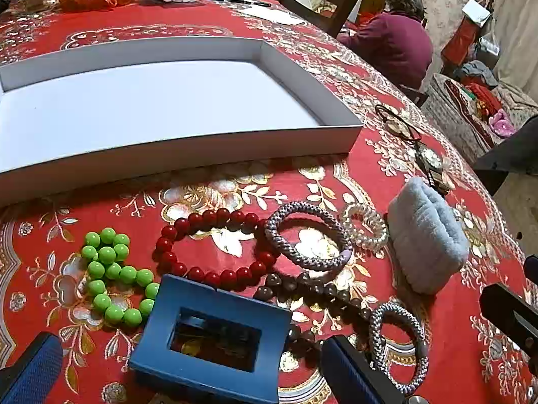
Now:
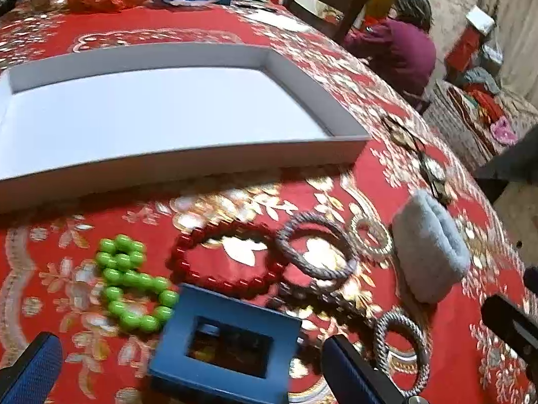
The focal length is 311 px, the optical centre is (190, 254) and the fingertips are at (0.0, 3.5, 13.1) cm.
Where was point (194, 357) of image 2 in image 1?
[180, 351]
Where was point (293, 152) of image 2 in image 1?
[284, 141]
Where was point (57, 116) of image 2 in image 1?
[46, 113]
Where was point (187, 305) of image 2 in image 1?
[172, 298]
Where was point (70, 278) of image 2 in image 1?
[57, 272]
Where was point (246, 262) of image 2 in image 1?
[234, 253]
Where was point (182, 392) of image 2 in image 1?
[169, 387]
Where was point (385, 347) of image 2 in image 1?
[381, 339]
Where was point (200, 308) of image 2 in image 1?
[186, 301]
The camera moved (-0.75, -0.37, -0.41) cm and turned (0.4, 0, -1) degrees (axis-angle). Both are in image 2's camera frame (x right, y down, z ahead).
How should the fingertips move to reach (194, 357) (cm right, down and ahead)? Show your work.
Same point in image 1: (180, 351)
Lens distortion: small
With the camera's turn undone = (180, 351) rotated by (-0.4, 0, 1) degrees = (178, 353)
Shift in x = 178 - 194 = -16 px
Pixels from centre = 178 - 190 = -12 px
Depth = (focal length * move right - pixels from centre * move ahead) / shift = (311 * (-0.75) - (-12) * (-0.41)) / (-16) = (-233.25 - 4.92) / (-16) = -238.17 / (-16) = 14.9 cm
Right of the camera ~ 0.2 cm
Down from the camera ~ 5.1 cm
Offset = (right, down, depth) - fingertips = (0.2, 5.1, 14.9) - (0.0, 3.5, 13.1) = (0.2, 1.6, 1.8) cm
Between the fingers? no
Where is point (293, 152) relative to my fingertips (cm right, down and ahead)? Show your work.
Same point in image 1: (284, 141)
Lens distortion: too large to triangulate
Depth ~ 22.8 cm
Right of the camera ~ 8.2 cm
Down from the camera ~ -8.1 cm
Offset = (right, down, depth) - fingertips = (8.2, -8.1, 22.8) - (0.0, 3.5, 13.1) = (8.2, -11.6, 9.7) cm
Between the fingers? no
